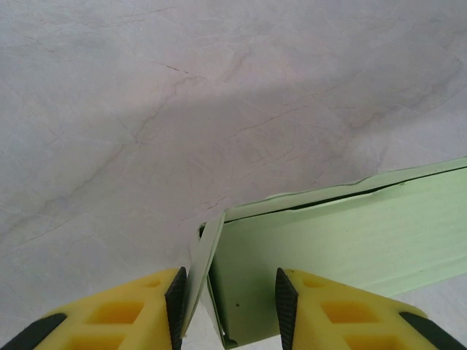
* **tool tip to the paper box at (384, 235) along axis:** 0.03 m
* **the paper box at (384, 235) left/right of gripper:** Right
